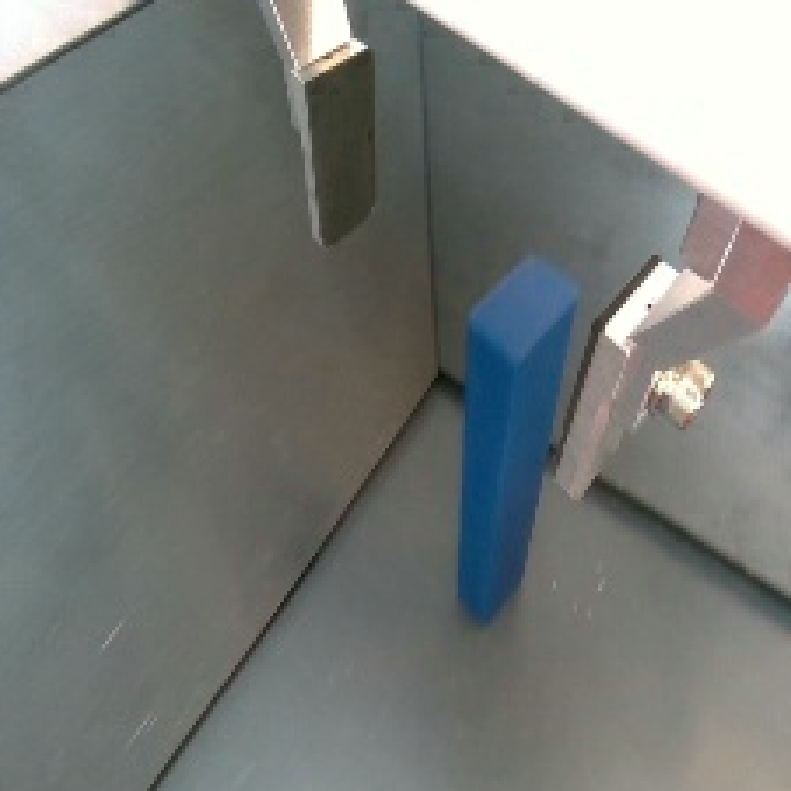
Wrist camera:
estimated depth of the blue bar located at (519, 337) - 16.5 cm.
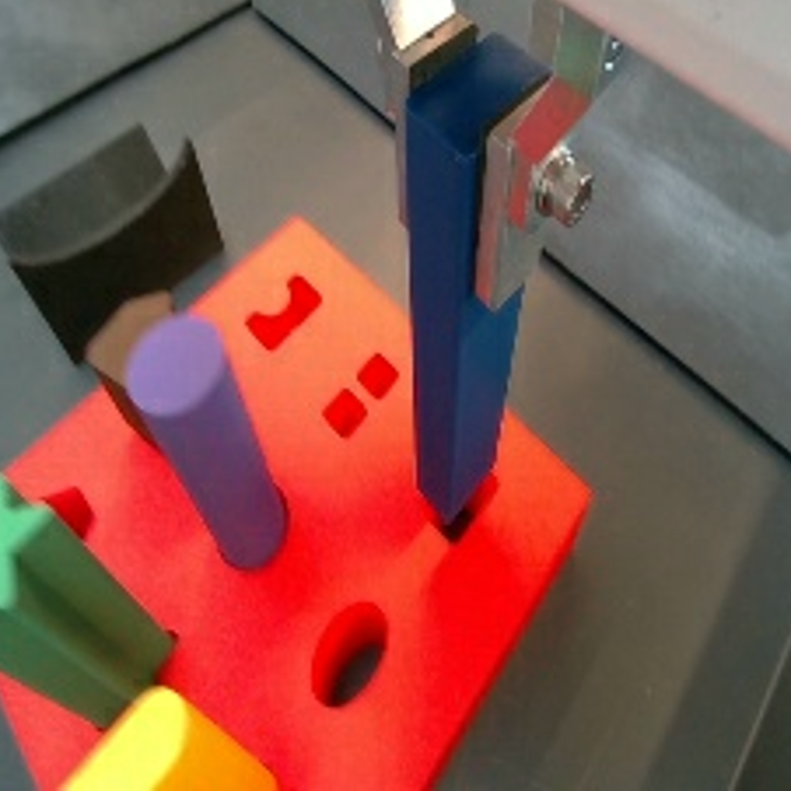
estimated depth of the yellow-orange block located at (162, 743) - 13.1 cm.
